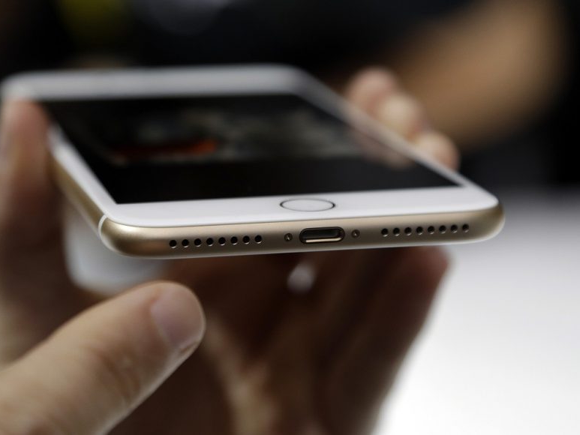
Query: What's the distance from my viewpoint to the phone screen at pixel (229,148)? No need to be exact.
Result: I'd estimate 10 inches.
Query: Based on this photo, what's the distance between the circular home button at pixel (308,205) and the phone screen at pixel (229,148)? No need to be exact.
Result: Best guess: 2 inches.
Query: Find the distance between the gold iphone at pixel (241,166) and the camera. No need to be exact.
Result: Looks like 9 inches.
